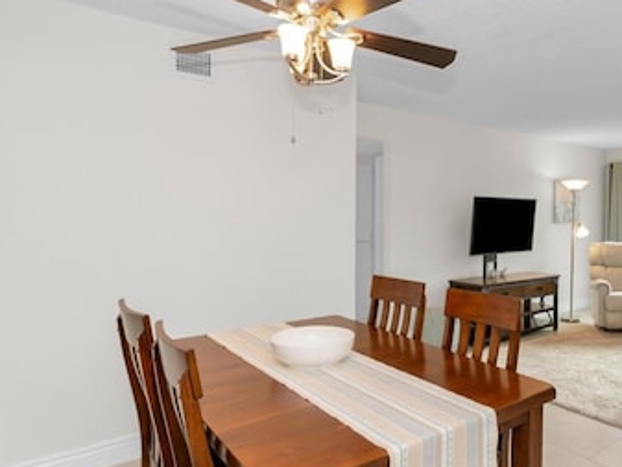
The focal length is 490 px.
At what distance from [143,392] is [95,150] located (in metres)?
1.40

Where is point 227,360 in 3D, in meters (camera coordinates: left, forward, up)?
(0.30, 1.99, -0.49)

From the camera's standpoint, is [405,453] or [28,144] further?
[28,144]

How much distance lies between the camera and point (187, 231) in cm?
297

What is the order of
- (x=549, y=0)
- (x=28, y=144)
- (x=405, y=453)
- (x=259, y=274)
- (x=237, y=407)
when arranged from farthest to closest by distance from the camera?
(x=259, y=274), (x=28, y=144), (x=549, y=0), (x=237, y=407), (x=405, y=453)

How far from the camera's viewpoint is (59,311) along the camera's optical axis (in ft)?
9.01

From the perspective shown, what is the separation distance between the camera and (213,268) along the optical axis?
120 inches

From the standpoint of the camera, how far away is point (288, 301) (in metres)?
3.28

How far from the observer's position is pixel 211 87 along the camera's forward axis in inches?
118

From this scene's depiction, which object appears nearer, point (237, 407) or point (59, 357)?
point (237, 407)

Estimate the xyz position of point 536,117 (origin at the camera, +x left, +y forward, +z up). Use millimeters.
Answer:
(-2370, 4729, 1226)

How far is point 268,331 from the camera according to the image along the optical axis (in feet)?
7.87

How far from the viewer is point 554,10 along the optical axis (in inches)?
91.1

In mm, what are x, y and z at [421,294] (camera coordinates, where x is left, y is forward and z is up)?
(-537, 2250, -289)

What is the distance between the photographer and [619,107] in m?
4.13

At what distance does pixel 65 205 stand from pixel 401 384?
6.44ft

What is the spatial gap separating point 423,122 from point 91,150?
3.26 metres

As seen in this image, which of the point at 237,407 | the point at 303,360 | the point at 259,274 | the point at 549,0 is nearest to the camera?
the point at 237,407

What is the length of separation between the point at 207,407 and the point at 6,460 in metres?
1.67

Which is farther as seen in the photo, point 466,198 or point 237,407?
point 466,198

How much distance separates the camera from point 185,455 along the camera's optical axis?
1519mm

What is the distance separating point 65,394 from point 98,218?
35.5 inches

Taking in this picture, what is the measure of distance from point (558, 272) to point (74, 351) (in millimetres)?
5742
